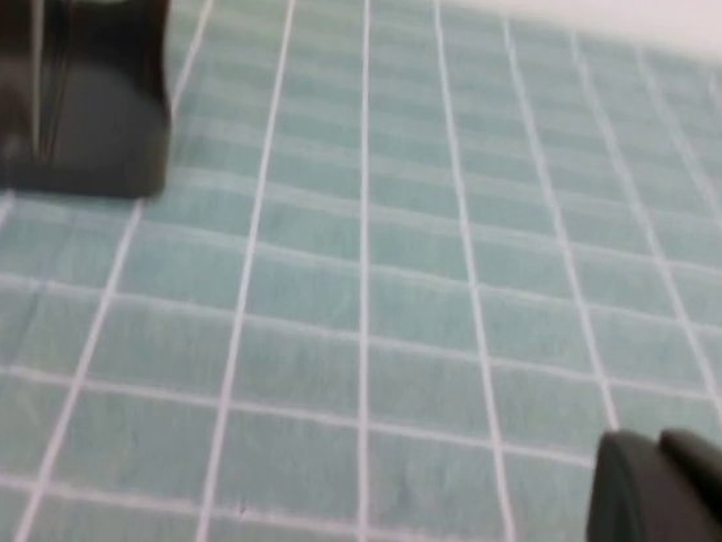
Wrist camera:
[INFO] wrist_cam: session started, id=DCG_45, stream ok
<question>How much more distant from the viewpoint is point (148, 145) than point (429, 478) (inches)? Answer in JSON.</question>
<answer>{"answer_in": 1.9}</answer>
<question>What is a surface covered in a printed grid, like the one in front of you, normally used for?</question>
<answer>A gridded surface is normally used to help line things up or measure them.</answer>
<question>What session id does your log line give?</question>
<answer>The session id in the log line is DCG_45.</answer>
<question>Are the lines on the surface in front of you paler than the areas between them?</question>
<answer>Yes, they're paler.</answer>
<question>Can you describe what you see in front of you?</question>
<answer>I see a blurry, greenish surface crossed by pale lines that form a grid. A dark object with a rounded corner is at the upper left, and part of something dark, probably my gripper, shows at the lower right. Most of the surface is empty.</answer>
